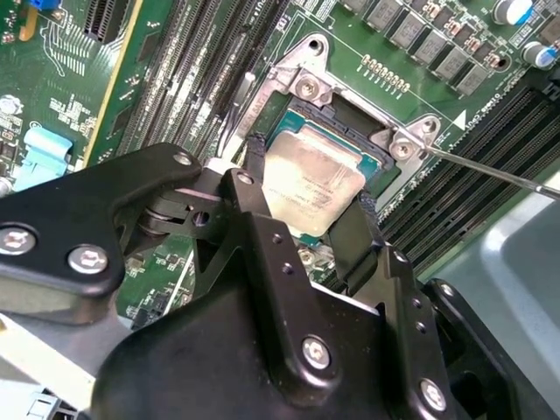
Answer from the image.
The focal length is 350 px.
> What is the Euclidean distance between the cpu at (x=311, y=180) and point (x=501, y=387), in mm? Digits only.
91
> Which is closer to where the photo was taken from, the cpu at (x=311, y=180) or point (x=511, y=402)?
point (x=511, y=402)
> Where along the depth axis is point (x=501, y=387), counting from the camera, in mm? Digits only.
84
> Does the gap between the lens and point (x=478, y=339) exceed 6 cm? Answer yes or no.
Yes
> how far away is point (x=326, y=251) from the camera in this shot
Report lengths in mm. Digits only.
173
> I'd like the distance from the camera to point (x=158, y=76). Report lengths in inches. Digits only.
5.1
